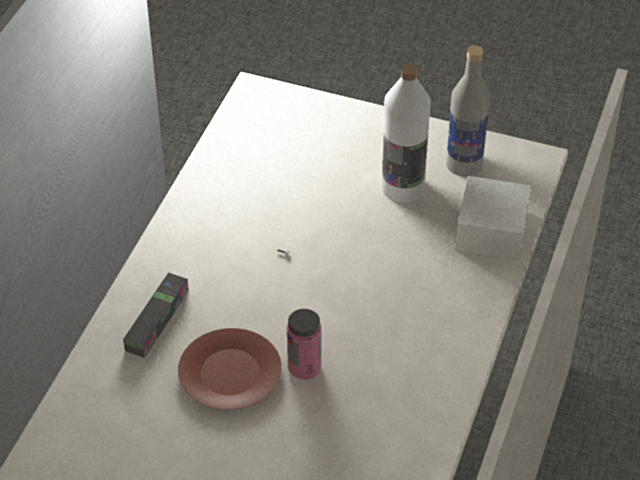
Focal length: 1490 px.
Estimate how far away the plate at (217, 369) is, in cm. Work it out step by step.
Actual span ≈ 18.6 cm
Endpoints: (178, 369), (281, 369)
Apparent span = 281 − 178 = 103 px
Distance from the camera = focal length × actual span ÷ apparent span = 1490 × 18.6 ÷ 103 = 269.1 cm
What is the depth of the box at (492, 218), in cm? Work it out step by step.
Actual span ≈ 15.2 cm
Endpoints: (487, 254), (498, 180)
Apparent span = √((498 − 487)² + (254 − 180)²) = 75 px
Distance from the camera = focal length × actual span ÷ apparent span = 1490 × 15.2 ÷ 75 = 302.0 cm
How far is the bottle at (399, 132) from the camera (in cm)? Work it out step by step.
Actual span ≈ 8.5 cm
Endpoints: (383, 132), (427, 134)
Apparent span = √((427 − 383)² + (134 − 132)²) = 44 px
Distance from the camera = focal length × actual span ÷ apparent span = 1490 × 8.5 ÷ 44 = 287.8 cm
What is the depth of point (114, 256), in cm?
343.5
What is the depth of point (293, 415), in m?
2.637
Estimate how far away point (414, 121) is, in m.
2.840
